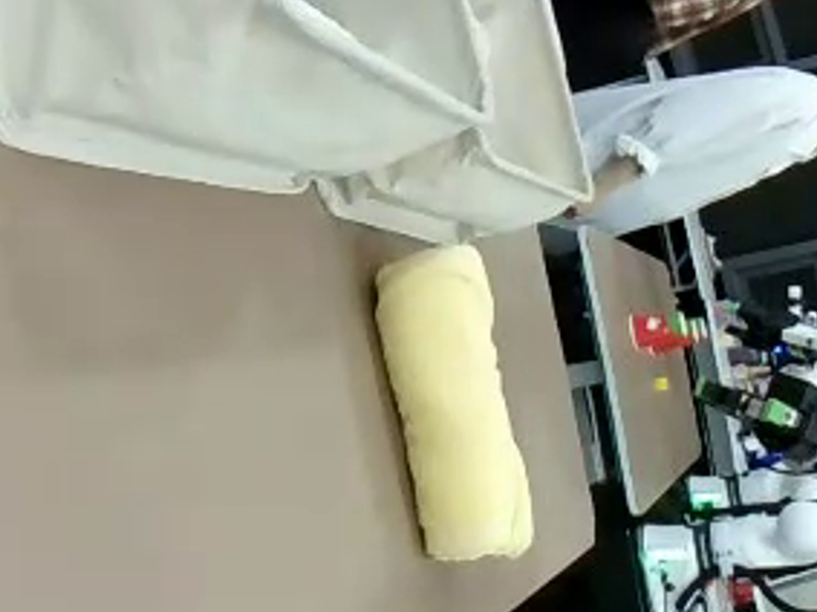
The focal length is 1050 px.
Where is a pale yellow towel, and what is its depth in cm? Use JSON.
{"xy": [431, 295], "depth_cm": 68.4}
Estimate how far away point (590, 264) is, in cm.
200.3
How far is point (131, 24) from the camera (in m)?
0.365
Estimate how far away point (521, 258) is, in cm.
110.5
